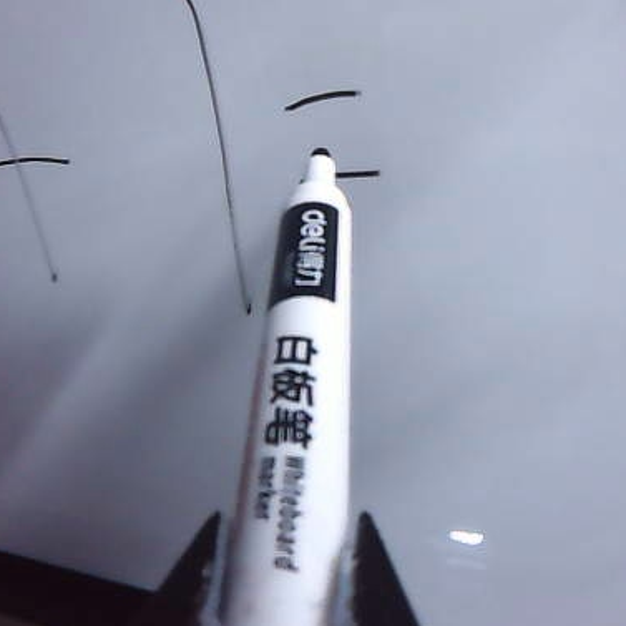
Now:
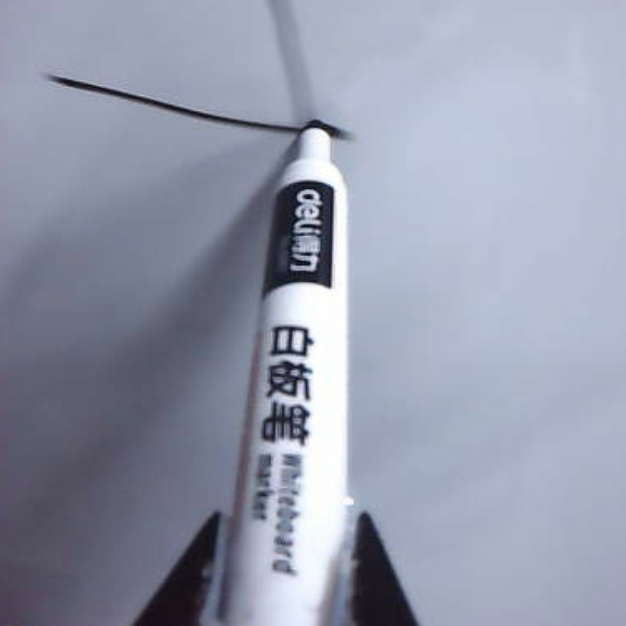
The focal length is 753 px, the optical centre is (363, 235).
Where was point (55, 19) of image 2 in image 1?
[451, 111]
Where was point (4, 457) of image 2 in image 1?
hidden
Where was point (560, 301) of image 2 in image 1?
out of view
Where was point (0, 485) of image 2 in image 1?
hidden
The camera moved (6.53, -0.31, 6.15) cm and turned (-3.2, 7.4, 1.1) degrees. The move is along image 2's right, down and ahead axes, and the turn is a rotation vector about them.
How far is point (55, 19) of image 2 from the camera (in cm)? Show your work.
Match in image 1: (451, 111)
Lens distortion: small
Without the rotation = (451, 111) rotated by (3.2, -7.4, -1.1) degrees = (351, 68)
Disparity in x = 351 - 55 = 296 px
Pixels from centre = 351 - 363 = -12 px
Depth = (focal length * move right - pixels from centre * move ahead) / disparity = (753 * 6.53 - (-12) * 6.15) / 296 = (4917.09 - (-73.8)) / 296 = 4990.89 / 296 = 16.9 cm
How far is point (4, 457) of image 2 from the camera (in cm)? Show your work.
Match in image 1: hidden, so can't triangulate
Depth: about 28.5 cm
